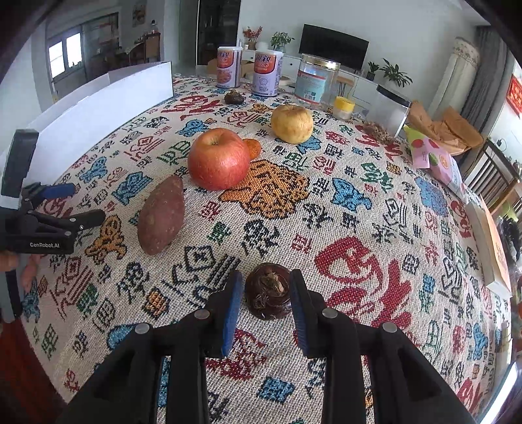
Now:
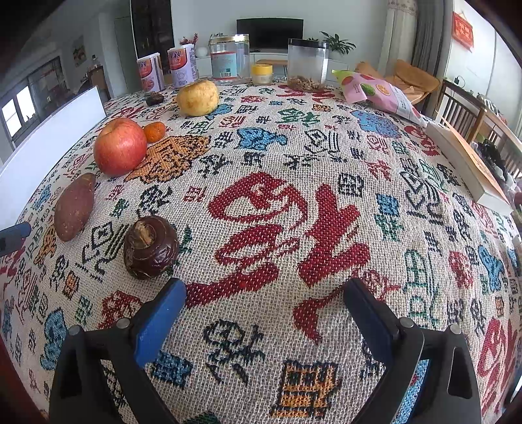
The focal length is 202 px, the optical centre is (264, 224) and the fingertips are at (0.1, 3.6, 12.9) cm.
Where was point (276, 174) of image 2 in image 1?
[365, 243]
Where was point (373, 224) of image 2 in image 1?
[417, 298]
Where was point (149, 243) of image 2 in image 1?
[282, 292]
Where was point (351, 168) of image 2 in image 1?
[415, 251]
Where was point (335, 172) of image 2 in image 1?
[404, 252]
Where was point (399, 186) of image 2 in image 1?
[439, 270]
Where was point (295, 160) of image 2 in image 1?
[380, 234]
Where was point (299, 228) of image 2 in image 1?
[375, 295]
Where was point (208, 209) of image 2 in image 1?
[315, 264]
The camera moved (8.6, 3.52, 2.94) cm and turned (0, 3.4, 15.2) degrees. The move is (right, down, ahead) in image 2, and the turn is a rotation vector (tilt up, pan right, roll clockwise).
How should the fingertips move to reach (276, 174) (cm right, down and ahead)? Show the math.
In image 1: (365, 243)
Lens distortion: too large to triangulate
Depth ≈ 16.8 cm
Right of the camera ≈ 1.1 cm
Down from the camera ≈ -4.3 cm
Offset = (right, down, depth) - fingertips = (1.1, -4.3, 16.8) - (0.1, 3.6, 12.9) = (1.0, -7.9, 3.9) cm
Is that point where the fingertips would close? no
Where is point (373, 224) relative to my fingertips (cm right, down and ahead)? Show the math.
In image 1: (417, 298)
Lens distortion: too large to triangulate
Depth ≈ 13.9 cm
Right of the camera ≈ 8.5 cm
Down from the camera ≈ 0.0 cm
Offset = (right, down, depth) - fingertips = (8.5, 0.0, 13.9) - (0.1, 3.6, 12.9) = (8.4, -3.6, 1.0) cm
Is that point where the fingertips would close? no
